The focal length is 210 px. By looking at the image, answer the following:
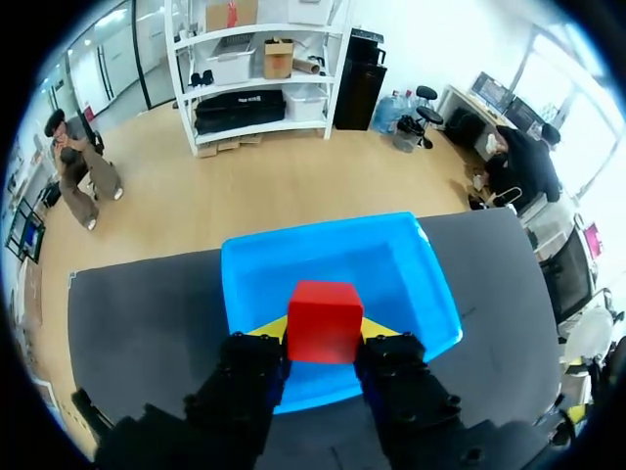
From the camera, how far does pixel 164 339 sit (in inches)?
7.35

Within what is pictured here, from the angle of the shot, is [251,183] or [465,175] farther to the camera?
[465,175]

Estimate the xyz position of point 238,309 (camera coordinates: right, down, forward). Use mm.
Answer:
(-73, 61, 162)

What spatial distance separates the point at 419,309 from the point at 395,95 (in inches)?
77.01

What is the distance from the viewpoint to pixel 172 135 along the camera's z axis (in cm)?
143.3

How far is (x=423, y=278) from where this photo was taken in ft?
0.746

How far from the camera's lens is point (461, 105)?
1.669 metres

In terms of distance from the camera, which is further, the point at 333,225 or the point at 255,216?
the point at 255,216

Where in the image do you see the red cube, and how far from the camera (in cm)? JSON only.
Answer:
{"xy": [324, 319], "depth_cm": 8.9}

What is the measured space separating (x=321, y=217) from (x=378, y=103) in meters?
1.332

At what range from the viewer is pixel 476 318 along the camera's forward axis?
25.4cm

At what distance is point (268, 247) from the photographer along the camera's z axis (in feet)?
0.679

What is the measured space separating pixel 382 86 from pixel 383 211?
125.0cm

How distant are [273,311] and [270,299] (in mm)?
16

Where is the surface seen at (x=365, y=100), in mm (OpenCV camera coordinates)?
(361, -1170, 1421)

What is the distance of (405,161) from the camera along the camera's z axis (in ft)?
5.242

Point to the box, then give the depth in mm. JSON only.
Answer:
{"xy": [390, 269], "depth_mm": 273}

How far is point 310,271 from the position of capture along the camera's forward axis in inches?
10.01

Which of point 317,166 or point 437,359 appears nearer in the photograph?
point 437,359
